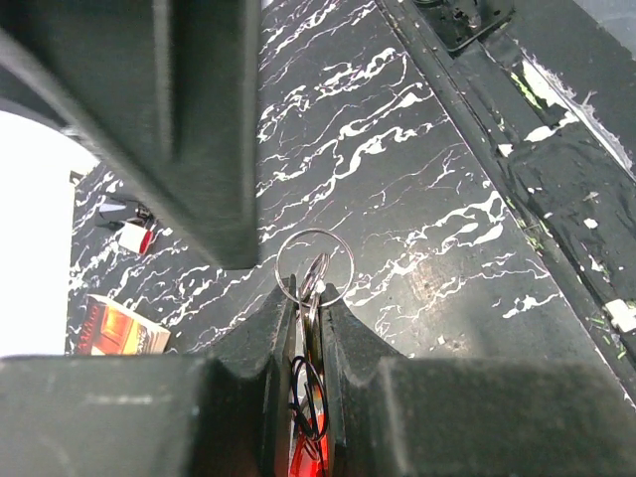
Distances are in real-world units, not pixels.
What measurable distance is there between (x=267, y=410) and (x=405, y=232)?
12.64 inches

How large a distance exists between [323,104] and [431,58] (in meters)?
0.138

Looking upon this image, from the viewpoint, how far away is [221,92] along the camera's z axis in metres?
0.102

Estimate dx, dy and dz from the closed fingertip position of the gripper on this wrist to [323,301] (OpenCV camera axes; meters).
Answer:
(0.006, 0.000, -0.027)

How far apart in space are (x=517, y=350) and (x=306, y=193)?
0.888 ft

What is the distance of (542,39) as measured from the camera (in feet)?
1.164

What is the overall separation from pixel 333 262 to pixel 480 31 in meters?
0.279

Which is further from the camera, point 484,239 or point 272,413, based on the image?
point 484,239

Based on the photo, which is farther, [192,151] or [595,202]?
[595,202]

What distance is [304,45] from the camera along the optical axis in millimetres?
549

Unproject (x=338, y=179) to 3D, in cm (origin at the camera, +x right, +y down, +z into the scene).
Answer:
(3.1, -6.9, 43.9)

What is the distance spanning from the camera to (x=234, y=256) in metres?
0.108

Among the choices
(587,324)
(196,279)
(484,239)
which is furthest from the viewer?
(196,279)

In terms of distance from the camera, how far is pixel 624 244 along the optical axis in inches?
10.91

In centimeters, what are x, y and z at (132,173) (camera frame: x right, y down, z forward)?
(-4.5, -1.7, 9.8)

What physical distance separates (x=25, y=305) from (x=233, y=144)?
740mm

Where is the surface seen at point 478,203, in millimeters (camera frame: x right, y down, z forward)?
(148, -33, 343)

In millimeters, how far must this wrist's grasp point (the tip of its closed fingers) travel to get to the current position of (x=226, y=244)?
50

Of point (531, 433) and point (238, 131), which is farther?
point (238, 131)

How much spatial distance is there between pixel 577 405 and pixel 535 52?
41.8 cm

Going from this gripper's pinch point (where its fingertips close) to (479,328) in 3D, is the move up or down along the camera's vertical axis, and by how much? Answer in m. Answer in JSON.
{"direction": "down", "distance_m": 0.051}

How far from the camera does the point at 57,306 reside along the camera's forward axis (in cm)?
70.2

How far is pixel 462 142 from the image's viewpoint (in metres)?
0.369

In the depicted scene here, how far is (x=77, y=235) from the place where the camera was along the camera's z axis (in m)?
0.768

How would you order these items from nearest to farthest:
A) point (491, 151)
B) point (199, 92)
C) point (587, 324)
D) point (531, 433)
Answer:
point (531, 433), point (199, 92), point (587, 324), point (491, 151)

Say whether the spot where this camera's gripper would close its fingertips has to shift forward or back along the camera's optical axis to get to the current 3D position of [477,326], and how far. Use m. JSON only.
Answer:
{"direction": "forward", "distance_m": 0.163}

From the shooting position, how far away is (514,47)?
36.8 centimetres
